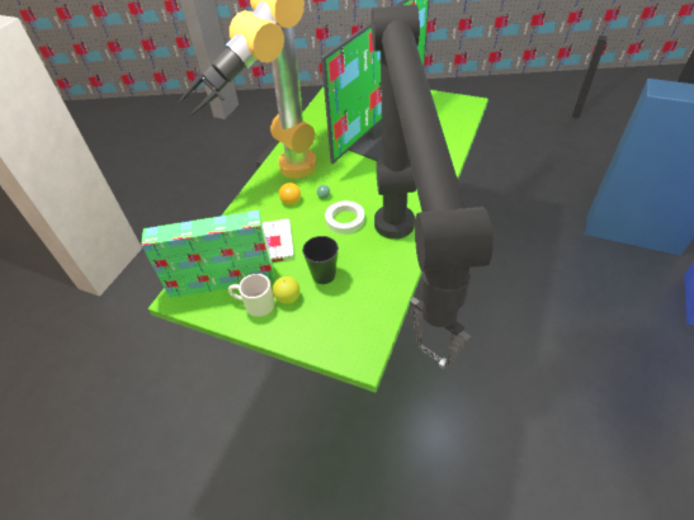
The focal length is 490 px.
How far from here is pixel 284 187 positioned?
144.3cm

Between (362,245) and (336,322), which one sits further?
(362,245)

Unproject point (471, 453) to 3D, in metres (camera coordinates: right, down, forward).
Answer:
(0.477, 0.741, 1.884)

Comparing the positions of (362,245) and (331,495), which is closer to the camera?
(362,245)

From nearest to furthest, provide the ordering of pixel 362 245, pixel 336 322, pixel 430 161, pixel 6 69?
pixel 430 161 → pixel 336 322 → pixel 362 245 → pixel 6 69

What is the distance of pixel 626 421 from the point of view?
1938mm

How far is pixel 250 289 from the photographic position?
1.24 metres

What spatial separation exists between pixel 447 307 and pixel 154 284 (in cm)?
209.3

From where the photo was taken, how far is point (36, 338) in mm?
2331

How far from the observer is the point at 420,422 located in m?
1.97

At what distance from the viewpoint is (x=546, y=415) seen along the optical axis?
77.52 inches

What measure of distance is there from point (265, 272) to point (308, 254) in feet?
0.39

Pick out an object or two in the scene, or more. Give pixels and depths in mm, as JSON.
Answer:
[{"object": "box", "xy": [208, 253], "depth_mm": 1171}, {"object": "cup", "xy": [321, 253], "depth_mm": 1279}, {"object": "mug", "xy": [253, 289], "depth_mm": 1241}]

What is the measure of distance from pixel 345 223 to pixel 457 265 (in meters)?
0.70

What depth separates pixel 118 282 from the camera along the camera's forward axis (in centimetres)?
253.8

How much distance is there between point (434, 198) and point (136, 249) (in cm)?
229.6

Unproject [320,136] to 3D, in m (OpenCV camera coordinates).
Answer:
(-0.092, -0.430, 1.704)

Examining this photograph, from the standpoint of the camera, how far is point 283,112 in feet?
4.63
